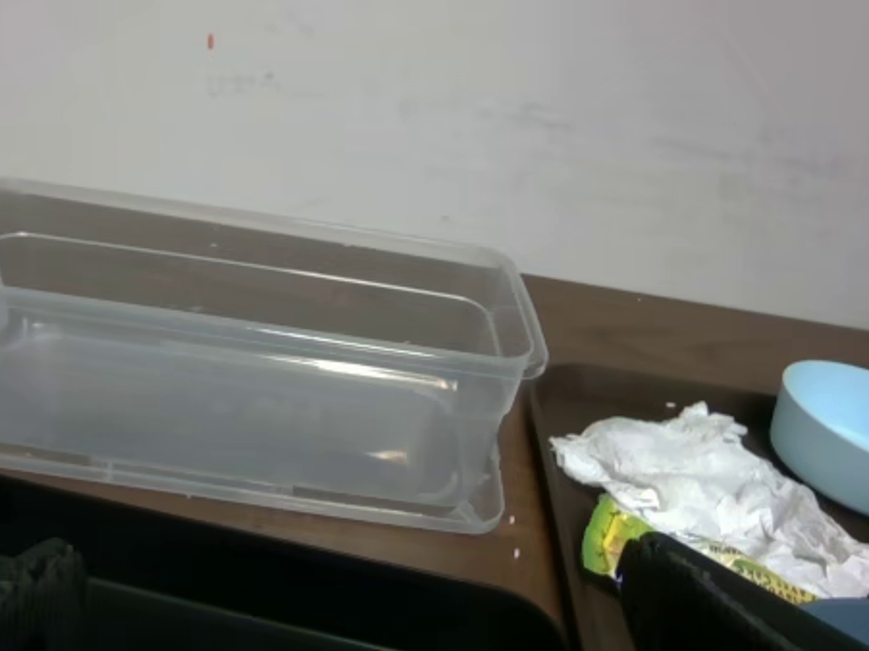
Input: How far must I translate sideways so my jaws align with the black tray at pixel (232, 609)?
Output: Probably 51 mm left.
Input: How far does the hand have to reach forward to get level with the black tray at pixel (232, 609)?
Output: Close to 122 mm.
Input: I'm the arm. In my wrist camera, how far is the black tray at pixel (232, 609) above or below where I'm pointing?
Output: Nudge it 149 mm down.
